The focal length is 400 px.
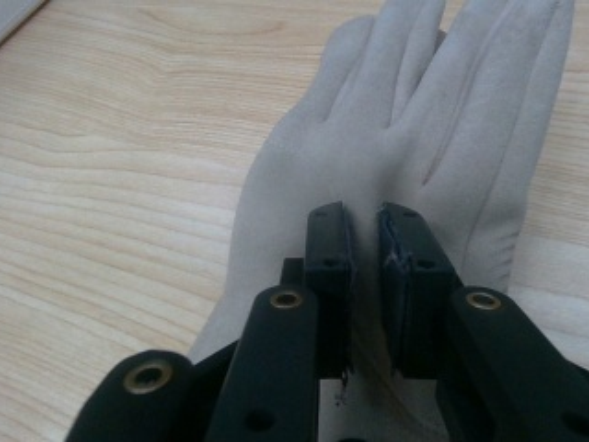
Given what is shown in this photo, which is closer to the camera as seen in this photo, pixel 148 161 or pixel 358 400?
pixel 358 400

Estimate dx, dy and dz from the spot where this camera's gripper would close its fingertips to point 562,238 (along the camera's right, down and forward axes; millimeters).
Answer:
(74, -1, 17)

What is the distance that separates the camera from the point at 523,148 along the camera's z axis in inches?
3.72

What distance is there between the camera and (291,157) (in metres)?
0.100

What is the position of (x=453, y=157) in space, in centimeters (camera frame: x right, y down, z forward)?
(3.8, -1.5, 9.2)

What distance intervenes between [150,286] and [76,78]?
14.1cm

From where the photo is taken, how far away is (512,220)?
0.323 feet

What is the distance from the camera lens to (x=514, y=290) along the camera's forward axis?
0.123 metres

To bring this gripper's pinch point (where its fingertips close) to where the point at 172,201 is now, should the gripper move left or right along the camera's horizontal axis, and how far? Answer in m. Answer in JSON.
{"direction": "left", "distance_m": 0.067}

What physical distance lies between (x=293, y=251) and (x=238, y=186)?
7.8 centimetres

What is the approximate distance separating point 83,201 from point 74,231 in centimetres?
1.4

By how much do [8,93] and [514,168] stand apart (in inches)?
10.06

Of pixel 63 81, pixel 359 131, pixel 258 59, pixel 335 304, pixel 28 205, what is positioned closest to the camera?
pixel 335 304

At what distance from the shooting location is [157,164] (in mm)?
181

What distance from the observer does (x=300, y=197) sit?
0.320 feet

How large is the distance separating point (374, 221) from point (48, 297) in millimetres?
132

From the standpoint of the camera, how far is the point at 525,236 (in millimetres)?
131

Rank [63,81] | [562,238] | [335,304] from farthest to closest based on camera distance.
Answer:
[63,81] → [562,238] → [335,304]

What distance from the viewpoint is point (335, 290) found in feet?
0.232

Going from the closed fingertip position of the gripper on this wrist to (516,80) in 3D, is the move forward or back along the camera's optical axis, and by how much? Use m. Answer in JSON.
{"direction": "back", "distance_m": 0.019}

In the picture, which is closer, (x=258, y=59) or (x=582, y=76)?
(x=582, y=76)

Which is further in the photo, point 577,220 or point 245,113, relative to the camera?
point 245,113

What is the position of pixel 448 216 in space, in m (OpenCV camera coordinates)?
(0.038, -0.001, 0.095)

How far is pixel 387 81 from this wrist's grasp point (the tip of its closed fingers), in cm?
4.7

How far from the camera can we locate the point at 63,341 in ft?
0.482

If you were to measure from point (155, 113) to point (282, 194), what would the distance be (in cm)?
12.7

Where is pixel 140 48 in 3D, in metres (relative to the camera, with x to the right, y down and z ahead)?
(-0.085, -0.096, 0.228)
